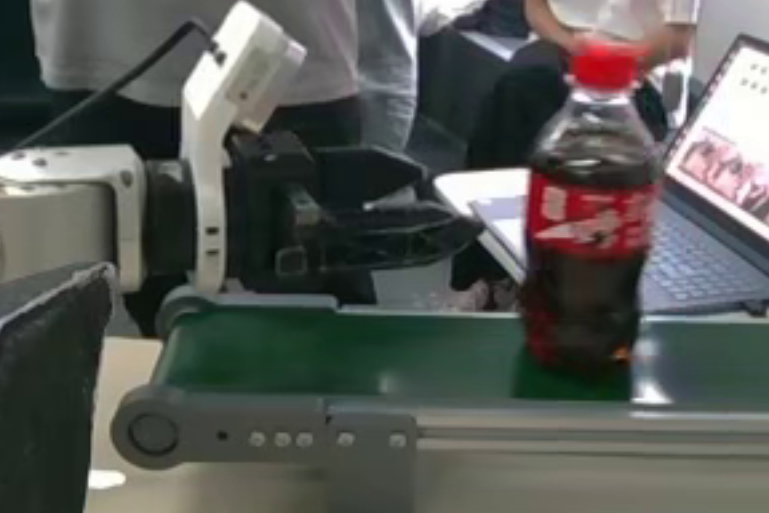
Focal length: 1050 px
Width across the bottle at (591, 164), please. Answer in inches. A rough figure will do. Answer in JSON.
Answer: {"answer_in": 2}
From the image, estimate how long the bottle at (591, 164) really is. Answer in inches. A rough figure will do. Answer in JSON.
Answer: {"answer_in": 6}
How far off is the bottle at (591, 164) from whoever took this picture, in inches? A rough figure will do. Answer in JSON.
Answer: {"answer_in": 18}
